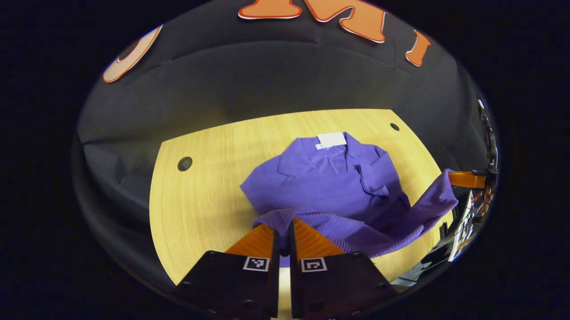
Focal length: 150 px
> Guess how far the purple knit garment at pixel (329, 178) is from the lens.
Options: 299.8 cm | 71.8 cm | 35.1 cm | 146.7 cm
35.1 cm
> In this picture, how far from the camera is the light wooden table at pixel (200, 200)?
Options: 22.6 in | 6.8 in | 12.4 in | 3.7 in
12.4 in
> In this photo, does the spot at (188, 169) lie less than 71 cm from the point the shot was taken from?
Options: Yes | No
Yes
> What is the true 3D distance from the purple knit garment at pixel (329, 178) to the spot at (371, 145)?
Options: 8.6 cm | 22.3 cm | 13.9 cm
22.3 cm
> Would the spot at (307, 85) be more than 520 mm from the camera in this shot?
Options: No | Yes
No
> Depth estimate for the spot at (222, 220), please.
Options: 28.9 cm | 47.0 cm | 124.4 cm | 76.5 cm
28.9 cm
